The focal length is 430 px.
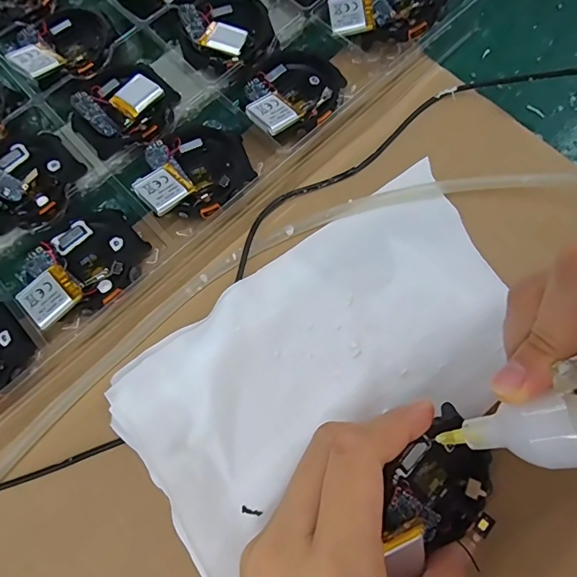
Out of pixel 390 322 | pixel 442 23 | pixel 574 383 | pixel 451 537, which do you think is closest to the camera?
pixel 574 383

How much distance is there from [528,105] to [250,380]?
21.6 cm

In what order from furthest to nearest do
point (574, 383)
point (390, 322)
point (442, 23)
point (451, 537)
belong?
1. point (442, 23)
2. point (390, 322)
3. point (451, 537)
4. point (574, 383)

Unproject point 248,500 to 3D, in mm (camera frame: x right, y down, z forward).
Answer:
(-17, 90, 183)

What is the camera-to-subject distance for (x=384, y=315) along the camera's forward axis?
20.4cm

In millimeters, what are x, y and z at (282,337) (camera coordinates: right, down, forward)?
(-3, 23, 200)

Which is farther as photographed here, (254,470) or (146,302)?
(146,302)

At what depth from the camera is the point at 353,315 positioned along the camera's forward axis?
0.203 meters

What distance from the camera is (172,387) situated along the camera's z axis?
18.9 centimetres

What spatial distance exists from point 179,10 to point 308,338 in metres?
0.194

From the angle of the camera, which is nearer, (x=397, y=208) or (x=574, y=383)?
(x=574, y=383)

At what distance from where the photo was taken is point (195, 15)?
0.240 meters

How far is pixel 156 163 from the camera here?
0.214m

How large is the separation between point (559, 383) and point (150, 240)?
178 millimetres

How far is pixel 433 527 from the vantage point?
0.169 m

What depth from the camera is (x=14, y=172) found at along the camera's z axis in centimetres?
22.1

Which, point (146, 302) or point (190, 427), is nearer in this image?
point (190, 427)

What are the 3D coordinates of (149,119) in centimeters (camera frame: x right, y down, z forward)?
(-7.3, -8.9, 22.5)

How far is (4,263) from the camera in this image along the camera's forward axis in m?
0.212

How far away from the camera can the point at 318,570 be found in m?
0.120

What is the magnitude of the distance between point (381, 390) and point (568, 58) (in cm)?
22.6

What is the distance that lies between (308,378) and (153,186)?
0.117 m

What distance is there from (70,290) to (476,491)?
0.190 meters
